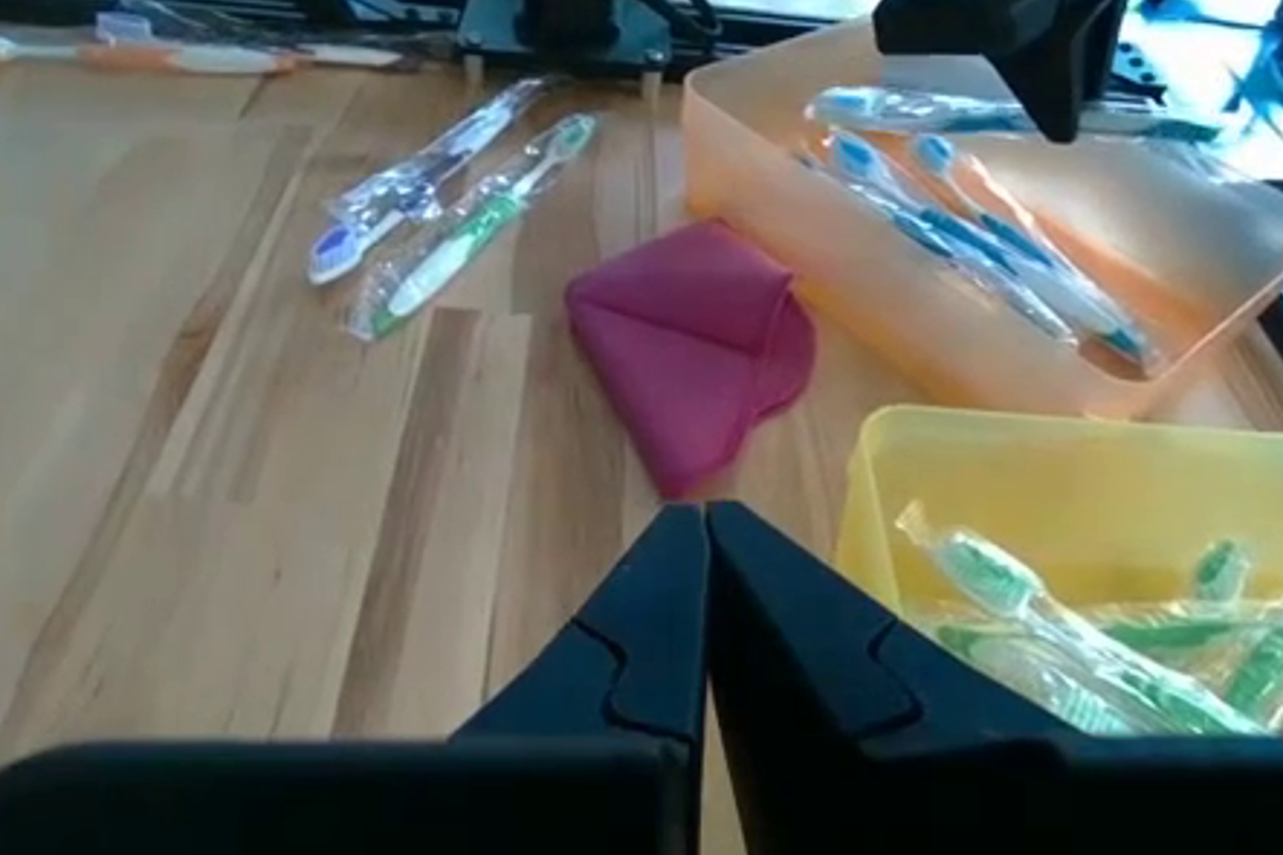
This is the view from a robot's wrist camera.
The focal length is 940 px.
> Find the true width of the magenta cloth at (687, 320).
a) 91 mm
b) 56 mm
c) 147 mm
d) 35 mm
a)
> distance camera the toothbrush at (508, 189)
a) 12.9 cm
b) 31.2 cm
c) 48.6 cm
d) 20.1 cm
c)
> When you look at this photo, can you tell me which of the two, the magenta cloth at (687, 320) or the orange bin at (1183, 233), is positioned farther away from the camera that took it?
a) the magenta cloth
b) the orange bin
b)
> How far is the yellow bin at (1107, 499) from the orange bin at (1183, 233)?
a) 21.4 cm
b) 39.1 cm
a)
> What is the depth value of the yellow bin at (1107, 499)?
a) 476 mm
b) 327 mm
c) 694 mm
b)
